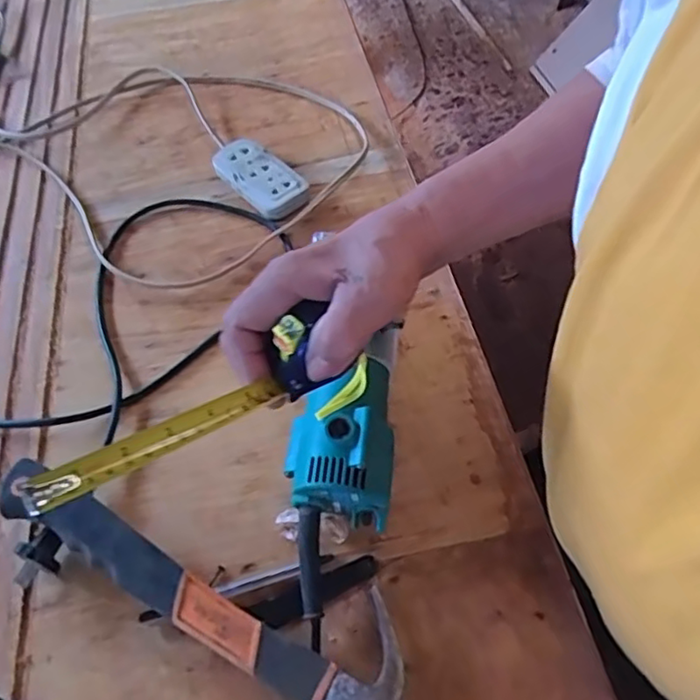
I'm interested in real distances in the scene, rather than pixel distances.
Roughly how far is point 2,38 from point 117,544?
79.8cm

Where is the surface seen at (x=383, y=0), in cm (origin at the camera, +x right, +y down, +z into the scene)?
(13.2, -138.2, 232.9)

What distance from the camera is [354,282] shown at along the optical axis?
33.9cm

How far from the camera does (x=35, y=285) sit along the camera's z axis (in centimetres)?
61.5

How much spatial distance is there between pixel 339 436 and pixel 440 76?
6.176 ft

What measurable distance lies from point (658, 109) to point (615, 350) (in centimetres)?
9.7

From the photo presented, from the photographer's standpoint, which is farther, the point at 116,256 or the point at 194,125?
the point at 194,125

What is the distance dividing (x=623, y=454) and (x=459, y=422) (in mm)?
252

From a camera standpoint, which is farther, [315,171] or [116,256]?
[315,171]

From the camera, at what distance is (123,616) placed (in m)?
0.453

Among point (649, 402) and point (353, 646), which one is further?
point (353, 646)

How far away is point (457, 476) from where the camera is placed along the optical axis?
50.1 cm

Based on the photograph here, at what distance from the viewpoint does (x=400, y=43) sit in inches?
84.66

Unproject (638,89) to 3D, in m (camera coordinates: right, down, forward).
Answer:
(0.124, -0.112, 0.260)

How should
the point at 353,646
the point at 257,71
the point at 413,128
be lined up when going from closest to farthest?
the point at 353,646
the point at 257,71
the point at 413,128

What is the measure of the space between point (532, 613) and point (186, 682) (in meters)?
0.240

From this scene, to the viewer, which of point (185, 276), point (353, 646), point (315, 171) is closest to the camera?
point (353, 646)

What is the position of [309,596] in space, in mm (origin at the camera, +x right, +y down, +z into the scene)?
(-28, 167, 437)

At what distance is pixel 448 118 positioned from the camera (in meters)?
1.872

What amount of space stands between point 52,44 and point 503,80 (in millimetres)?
1565

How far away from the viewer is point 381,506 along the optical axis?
1.460 feet

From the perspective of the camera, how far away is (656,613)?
29.1 centimetres

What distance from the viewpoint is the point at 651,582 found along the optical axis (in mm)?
283
